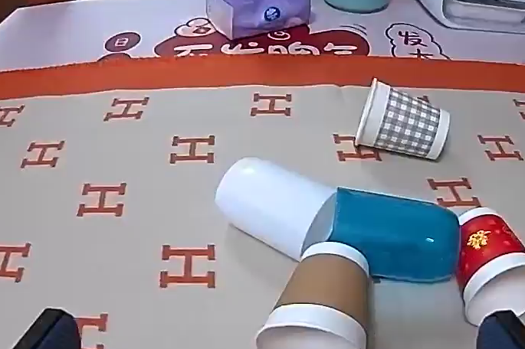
To be horizontally centred in the photo, the grey-checked paper cup at x=402, y=122 would need to move left.
To reach the horizontal middle of the picture, the blue translucent plastic cup at x=398, y=233 must slide left.
To place the grey-checked paper cup at x=402, y=122 at the white plastic cup at x=267, y=203, the robot would have to move it horizontally to the left in the image.
Vertical direction in the photo, the white plastic cup at x=267, y=203 to the grey-checked paper cup at x=402, y=122: up.
